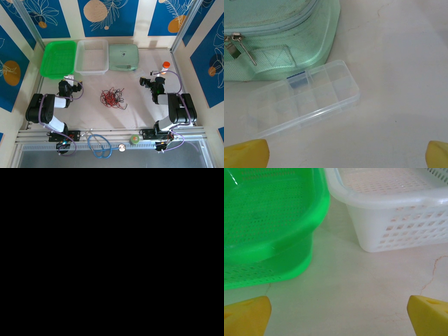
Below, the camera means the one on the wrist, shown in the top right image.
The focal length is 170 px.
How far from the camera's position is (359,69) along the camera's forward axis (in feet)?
0.750

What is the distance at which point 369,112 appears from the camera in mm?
185

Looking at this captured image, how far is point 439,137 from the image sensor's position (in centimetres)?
15.4

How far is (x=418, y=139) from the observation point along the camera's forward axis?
157 mm

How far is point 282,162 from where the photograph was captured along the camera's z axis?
0.555 ft

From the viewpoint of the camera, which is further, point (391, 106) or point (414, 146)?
point (391, 106)

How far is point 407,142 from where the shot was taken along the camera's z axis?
157 millimetres

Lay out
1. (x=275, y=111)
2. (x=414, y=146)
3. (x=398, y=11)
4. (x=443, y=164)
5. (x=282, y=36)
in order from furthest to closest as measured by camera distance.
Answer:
(x=398, y=11), (x=275, y=111), (x=282, y=36), (x=414, y=146), (x=443, y=164)

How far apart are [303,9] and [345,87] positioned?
0.319ft

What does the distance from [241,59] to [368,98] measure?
153 millimetres

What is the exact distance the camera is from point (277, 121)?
7.80 inches

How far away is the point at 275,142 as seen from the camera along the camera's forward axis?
185 mm

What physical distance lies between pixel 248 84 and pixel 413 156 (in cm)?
23.5

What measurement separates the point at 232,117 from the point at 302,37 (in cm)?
13.6

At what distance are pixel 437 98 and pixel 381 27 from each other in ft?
0.512

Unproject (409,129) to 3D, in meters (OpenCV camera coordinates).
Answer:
(0.074, 0.045, 0.165)

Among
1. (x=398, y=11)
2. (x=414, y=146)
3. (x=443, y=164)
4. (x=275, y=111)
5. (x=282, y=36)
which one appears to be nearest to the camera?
(x=443, y=164)

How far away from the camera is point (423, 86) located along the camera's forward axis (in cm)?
19.3

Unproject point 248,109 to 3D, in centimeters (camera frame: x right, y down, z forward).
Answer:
(-11.3, 3.3, 22.2)

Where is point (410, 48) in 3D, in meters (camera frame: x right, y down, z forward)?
(0.106, -0.051, 0.238)

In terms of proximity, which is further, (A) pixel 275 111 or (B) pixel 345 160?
(A) pixel 275 111

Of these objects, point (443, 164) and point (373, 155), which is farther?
point (373, 155)

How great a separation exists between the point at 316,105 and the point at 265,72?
0.079 metres
